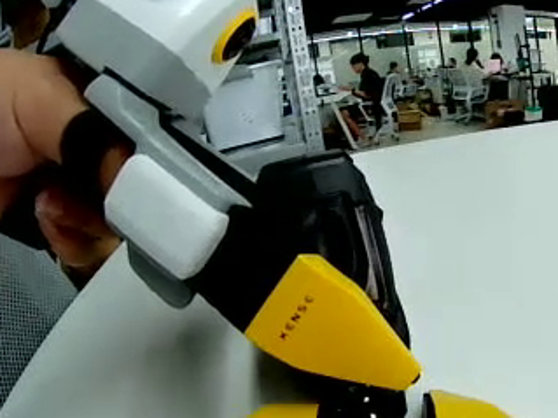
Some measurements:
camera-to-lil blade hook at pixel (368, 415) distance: 0.101 m.
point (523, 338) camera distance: 0.123 m.
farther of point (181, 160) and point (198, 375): Point (198, 375).
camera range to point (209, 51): 0.135 m.
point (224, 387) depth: 0.153 m.
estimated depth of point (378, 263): 0.117 m.
